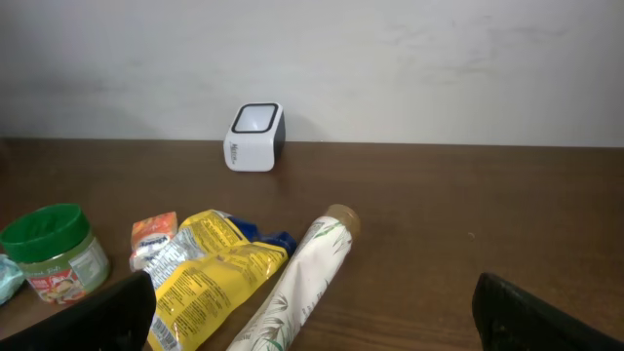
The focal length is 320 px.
**To have a horizontal scan of the image reach the yellow packet located at column 211, row 283 only after the green lid, should it begin at the right or left edge? Answer in JSON.**
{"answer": "left"}

**Turned upside down by a half turn, would the image show the green lid in its right half? Answer in JSON.**
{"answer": "yes"}

**Going from the top of the image toward the bottom, which do you get to later: the white tube or the green lid? Answer in JSON.**
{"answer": "the white tube"}

**From which side should air be blown at the yellow packet located at column 211, row 283 to move it toward the photo's middle, left or right? Answer in JSON.**
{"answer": "left"}

